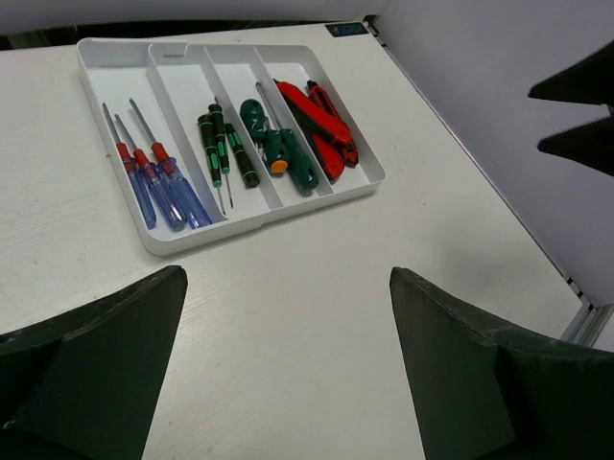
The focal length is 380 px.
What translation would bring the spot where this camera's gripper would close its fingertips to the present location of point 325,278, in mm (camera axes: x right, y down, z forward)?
(38, 39, 324)

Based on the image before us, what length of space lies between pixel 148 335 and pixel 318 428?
33.1cm

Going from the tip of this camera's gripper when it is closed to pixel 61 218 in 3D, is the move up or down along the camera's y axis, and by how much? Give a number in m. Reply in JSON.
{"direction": "up", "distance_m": 0.032}

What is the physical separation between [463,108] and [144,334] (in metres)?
0.804

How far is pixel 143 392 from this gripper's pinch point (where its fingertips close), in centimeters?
6.4

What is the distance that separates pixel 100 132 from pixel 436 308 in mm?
450

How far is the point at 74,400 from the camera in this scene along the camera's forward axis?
3.13 inches

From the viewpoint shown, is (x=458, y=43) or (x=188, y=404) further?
(x=458, y=43)

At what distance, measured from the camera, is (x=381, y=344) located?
465 millimetres

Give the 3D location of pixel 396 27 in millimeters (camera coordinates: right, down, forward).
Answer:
(208, -444, 802)

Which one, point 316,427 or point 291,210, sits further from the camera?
point 291,210

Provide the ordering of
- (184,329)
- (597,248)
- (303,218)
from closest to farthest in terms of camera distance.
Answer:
(184,329)
(303,218)
(597,248)

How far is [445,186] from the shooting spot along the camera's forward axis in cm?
65.2

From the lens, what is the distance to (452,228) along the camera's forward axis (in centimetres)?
61.1

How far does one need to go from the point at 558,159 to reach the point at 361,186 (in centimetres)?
41.4

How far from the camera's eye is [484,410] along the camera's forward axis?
0.241ft

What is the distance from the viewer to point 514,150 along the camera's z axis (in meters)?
0.719

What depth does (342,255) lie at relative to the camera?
500mm

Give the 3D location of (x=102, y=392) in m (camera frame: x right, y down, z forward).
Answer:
(-0.048, 0.038, 0.090)

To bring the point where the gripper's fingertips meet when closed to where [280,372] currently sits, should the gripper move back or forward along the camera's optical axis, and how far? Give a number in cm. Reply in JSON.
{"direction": "forward", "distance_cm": 25.2}

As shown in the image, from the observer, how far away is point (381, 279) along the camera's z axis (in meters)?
0.508

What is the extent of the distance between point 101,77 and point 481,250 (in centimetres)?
60.8

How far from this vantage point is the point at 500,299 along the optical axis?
586mm

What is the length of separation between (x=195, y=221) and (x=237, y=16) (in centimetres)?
41.1

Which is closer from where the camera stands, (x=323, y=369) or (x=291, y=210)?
(x=323, y=369)

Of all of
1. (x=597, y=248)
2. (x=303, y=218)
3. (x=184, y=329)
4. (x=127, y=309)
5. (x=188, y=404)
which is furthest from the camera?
(x=597, y=248)

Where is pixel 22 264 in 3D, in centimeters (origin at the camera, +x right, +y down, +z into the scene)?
(-25.8, 2.9, 34.7)
